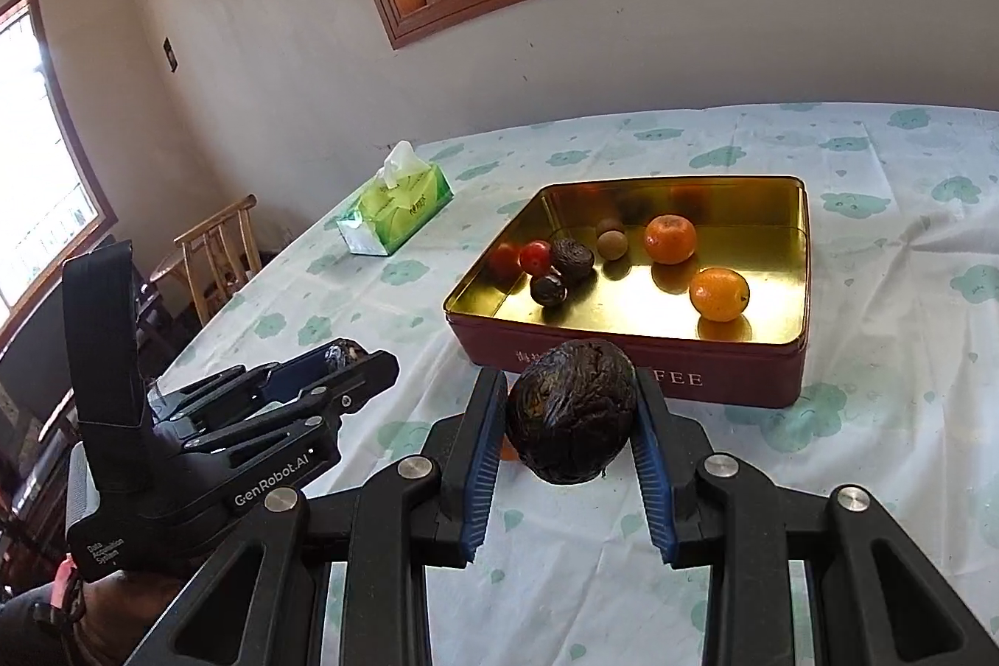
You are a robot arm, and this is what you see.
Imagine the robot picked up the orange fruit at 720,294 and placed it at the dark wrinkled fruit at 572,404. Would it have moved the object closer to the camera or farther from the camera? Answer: closer
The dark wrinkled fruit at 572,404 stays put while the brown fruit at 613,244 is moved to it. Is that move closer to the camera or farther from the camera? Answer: closer
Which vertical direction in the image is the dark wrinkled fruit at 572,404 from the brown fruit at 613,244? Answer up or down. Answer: down
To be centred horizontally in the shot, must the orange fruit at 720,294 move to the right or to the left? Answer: left
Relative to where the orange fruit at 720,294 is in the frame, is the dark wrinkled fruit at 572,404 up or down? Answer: down
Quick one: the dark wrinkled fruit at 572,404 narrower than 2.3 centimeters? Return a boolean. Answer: false
